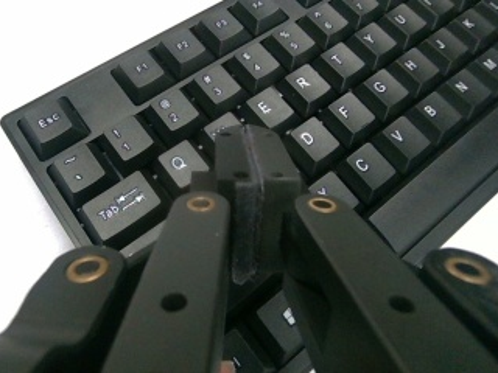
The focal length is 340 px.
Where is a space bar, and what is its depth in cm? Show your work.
Position in the image: (403, 219)
Endpoints: (457, 141), (487, 175)
Size in pixels = sqrt((487 - 457)^2 + (175 - 141)^2) = 45 px
Real size ≈ 1.5 cm
Distance from the camera = focal length * real size / size in pixels = 340 * 1.5 / 45 = 11.3 cm
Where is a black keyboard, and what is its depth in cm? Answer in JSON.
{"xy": [397, 87], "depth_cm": 12.7}
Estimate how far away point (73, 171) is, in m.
0.109
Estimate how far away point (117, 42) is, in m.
0.153
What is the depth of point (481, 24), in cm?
14.1
